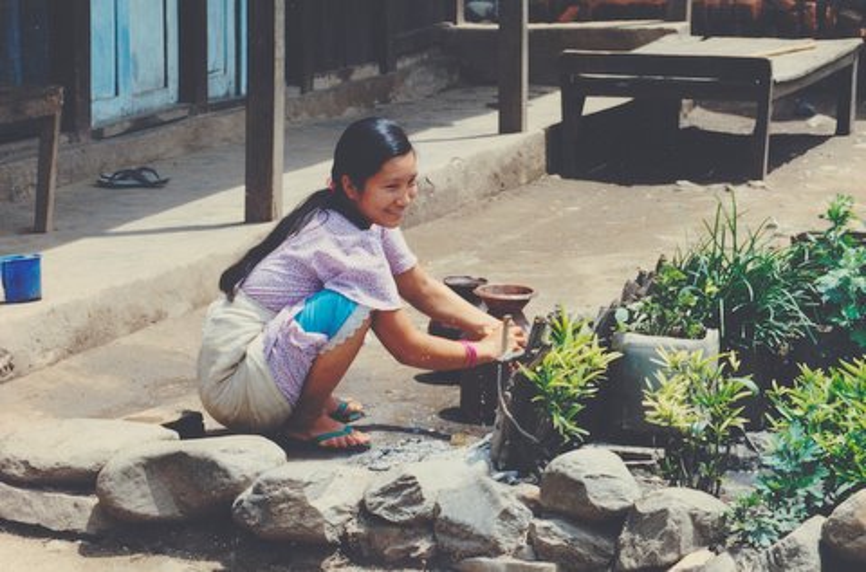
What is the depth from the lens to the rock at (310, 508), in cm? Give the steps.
Opposite edges: (234, 501), (358, 511)
True span across the view ≈ 35.7 cm
Span in the image = √((358 - 234)² + (511 - 501)²) = 124 px
Focal length ≈ 1740 px
Depth = focal length × true span / span in the image = 1740 × 35.7 / 124 = 501.0 cm
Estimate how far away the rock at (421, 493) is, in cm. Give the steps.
Opposite edges: (362, 500), (486, 472)
True span across the view ≈ 36.0 cm
Span in the image = √((486 - 362)² + (500 - 472)²) = 127 px
Depth = focal length × true span / span in the image = 1740 × 36.0 / 127 = 493.2 cm
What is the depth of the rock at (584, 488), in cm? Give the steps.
Opposite edges: (539, 486), (639, 486)
True span across the view ≈ 27.5 cm
Span in the image = 639 - 539 = 100 px
Depth = focal length × true span / span in the image = 1740 × 27.5 / 100 = 478.5 cm
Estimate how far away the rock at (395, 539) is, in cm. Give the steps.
Opposite edges: (345, 534), (436, 551)
True span across the view ≈ 26.5 cm
Span in the image = √((436 - 345)² + (551 - 534)²) = 93 px
Depth = focal length × true span / span in the image = 1740 × 26.5 / 93 = 495.8 cm
